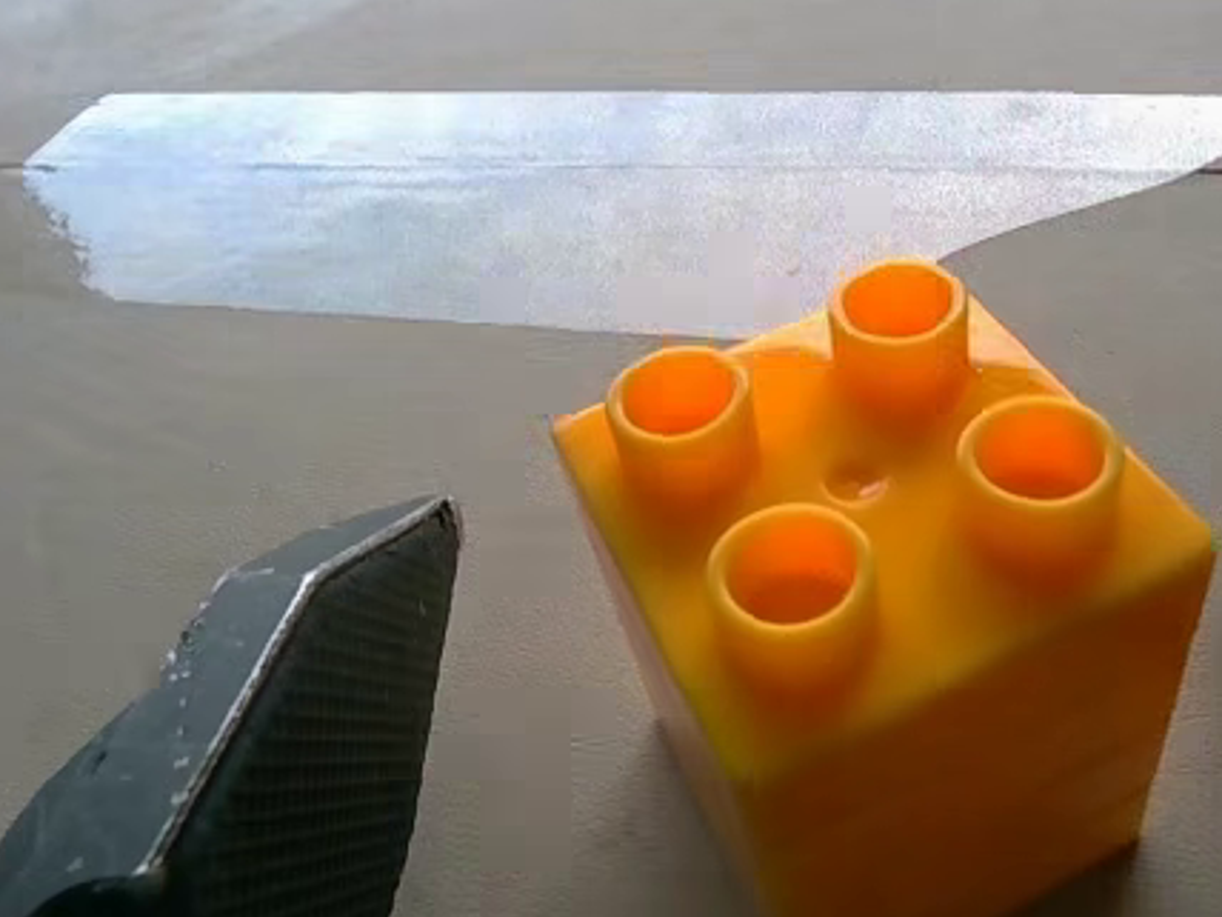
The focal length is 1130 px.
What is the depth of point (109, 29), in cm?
25.2
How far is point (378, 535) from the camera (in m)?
0.084
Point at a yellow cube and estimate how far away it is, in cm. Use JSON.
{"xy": [889, 604], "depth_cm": 7.1}
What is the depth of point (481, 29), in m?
0.223
